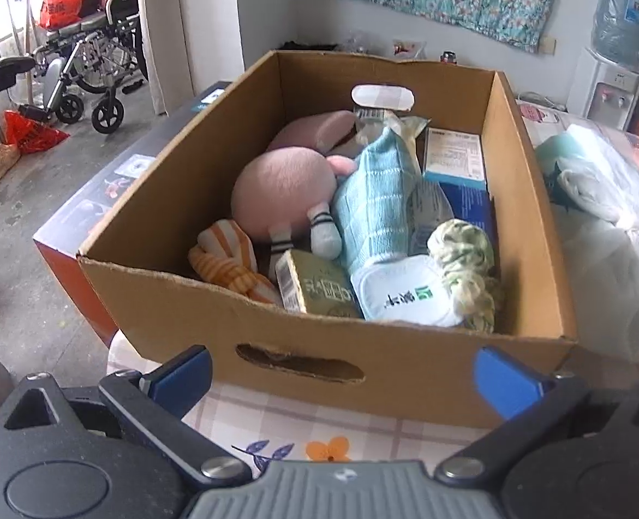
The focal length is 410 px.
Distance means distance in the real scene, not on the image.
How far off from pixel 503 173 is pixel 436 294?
0.160 meters

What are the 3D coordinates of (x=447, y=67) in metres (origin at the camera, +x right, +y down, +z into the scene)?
(0.154, -0.235, 0.445)

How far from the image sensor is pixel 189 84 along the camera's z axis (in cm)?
165.6

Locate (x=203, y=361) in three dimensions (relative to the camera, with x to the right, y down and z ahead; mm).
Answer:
(-38, 33, 126)

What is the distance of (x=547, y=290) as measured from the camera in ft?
0.669

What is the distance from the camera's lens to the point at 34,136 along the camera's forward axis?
1.586 meters

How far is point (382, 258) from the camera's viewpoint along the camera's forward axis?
11.32 inches

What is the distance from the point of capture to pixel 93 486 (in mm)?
51

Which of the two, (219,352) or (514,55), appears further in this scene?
(514,55)

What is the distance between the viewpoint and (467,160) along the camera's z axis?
44.5 cm

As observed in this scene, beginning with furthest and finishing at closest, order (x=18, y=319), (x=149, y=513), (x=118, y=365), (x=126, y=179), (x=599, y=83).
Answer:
(x=599, y=83), (x=18, y=319), (x=126, y=179), (x=118, y=365), (x=149, y=513)

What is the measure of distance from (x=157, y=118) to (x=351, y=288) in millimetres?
1716

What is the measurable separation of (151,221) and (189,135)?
0.088 metres

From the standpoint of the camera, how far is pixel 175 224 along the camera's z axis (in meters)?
0.328

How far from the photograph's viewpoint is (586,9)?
4.361 feet

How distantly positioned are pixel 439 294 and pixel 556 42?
6.386ft

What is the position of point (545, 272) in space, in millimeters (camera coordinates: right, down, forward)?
(131, 8, 212)

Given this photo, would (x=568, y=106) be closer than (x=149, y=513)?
No

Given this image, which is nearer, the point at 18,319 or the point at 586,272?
the point at 586,272

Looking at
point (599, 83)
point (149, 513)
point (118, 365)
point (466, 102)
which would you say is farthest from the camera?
point (599, 83)

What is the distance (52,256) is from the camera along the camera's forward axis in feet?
1.676

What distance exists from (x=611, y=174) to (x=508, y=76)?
1802 mm

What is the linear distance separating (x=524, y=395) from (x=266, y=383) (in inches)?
8.43
